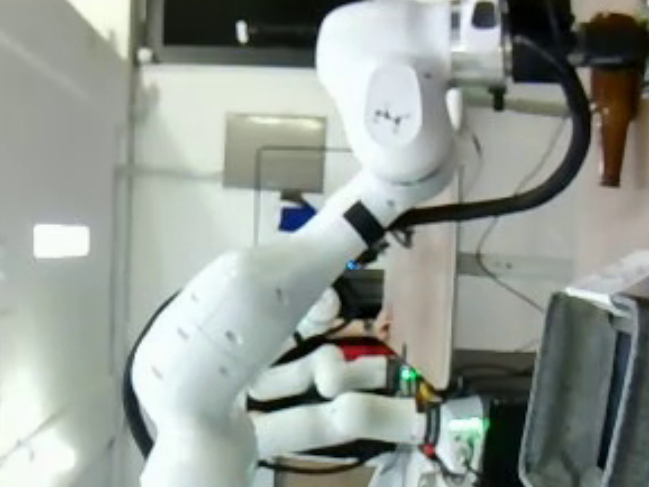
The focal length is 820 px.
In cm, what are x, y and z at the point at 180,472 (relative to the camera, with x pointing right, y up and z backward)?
(-12.4, -19.8, -67.9)

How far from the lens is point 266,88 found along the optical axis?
562.6 cm

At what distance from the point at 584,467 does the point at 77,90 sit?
4.429m

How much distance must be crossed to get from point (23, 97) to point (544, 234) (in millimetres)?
2918

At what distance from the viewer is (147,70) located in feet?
18.827

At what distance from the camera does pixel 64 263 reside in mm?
4452

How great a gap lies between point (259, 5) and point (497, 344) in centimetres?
441.3

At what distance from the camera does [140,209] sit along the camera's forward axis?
5.580 metres

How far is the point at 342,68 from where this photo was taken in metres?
0.789

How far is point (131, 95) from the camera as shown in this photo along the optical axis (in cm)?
571.9

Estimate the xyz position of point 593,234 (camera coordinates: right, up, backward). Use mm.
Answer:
(331, 18, -970)

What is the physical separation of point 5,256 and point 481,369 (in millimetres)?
2512

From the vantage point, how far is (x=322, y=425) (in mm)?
1819

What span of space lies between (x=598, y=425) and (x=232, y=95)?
5067mm

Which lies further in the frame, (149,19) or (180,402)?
(149,19)

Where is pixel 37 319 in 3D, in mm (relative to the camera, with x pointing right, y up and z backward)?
(-1471, -370, -3995)

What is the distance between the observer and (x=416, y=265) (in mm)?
2105

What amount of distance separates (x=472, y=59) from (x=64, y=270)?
13.279 feet

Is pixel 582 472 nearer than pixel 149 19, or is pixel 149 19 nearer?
pixel 582 472

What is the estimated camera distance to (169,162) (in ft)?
18.417
